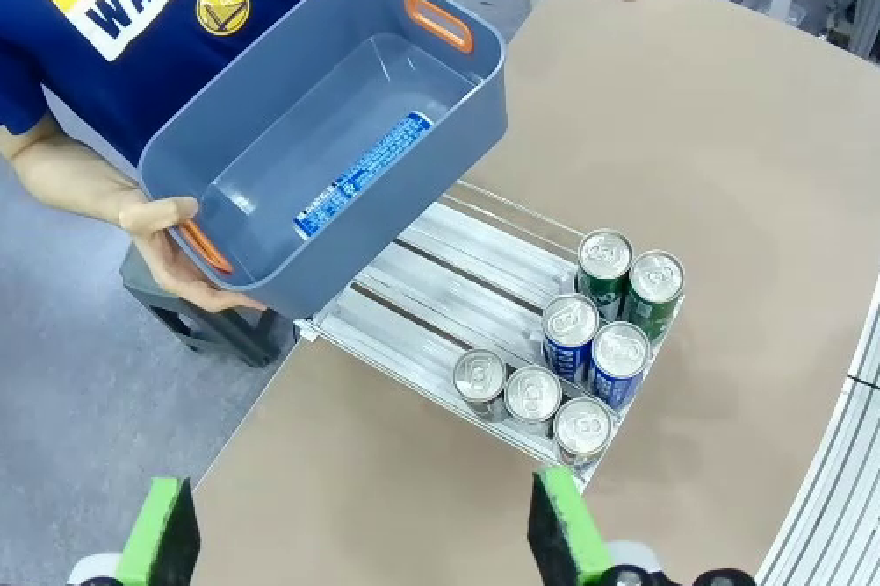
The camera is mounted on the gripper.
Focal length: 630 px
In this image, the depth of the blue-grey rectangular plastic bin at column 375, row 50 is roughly five hundred ninety-five millimetres.
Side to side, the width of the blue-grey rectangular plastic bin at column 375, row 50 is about two hundred ninety-six millimetres.
